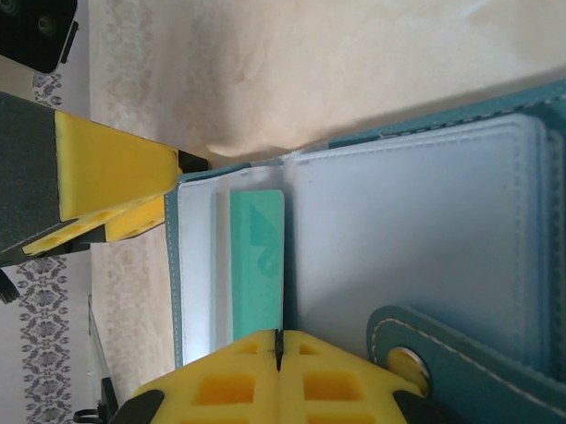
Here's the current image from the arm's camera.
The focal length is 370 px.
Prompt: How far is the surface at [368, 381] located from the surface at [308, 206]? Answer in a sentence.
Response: A string stretched from the surface at [368, 381] to the surface at [308, 206] would measure 45 millimeters.

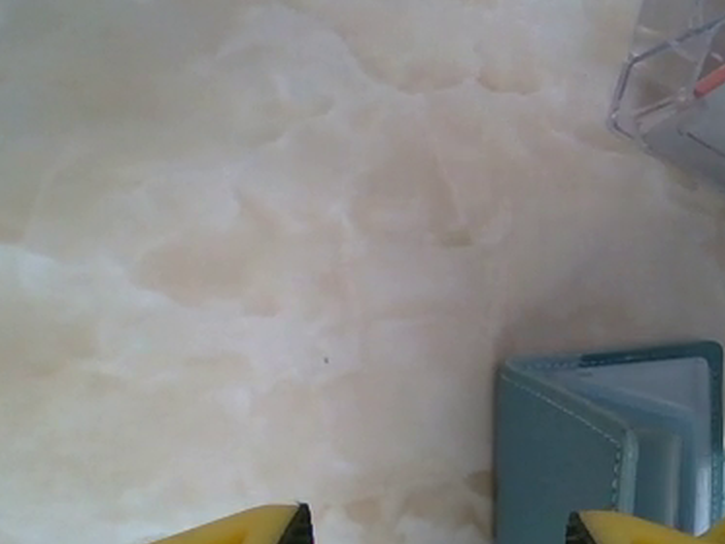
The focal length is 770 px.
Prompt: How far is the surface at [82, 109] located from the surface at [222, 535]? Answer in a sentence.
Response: A string stretched from the surface at [82, 109] to the surface at [222, 535] would measure 119 millimeters.

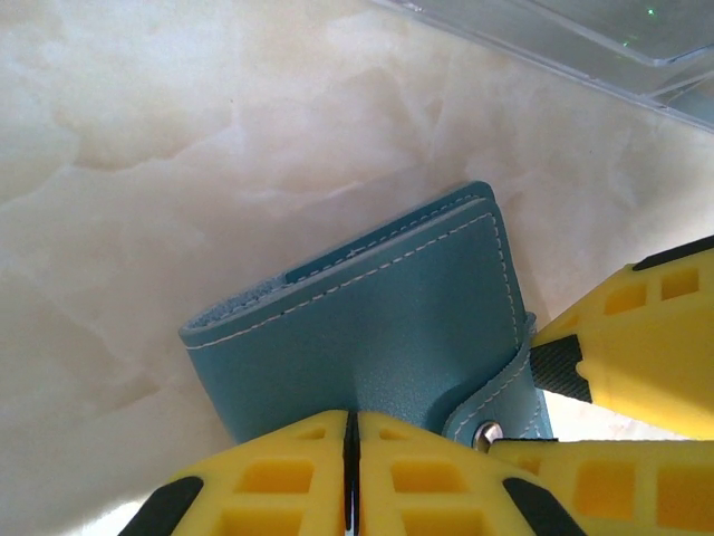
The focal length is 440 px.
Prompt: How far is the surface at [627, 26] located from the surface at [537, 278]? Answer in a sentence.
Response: A string stretched from the surface at [627, 26] to the surface at [537, 278] would measure 67 millimeters.

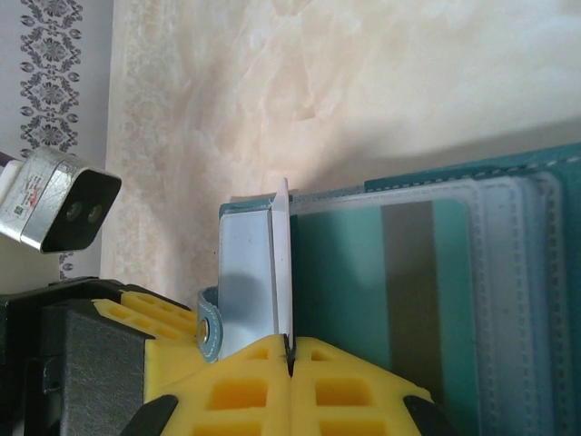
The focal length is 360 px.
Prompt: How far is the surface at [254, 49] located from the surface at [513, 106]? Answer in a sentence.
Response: A string stretched from the surface at [254, 49] to the surface at [513, 106] would measure 122 millimeters.

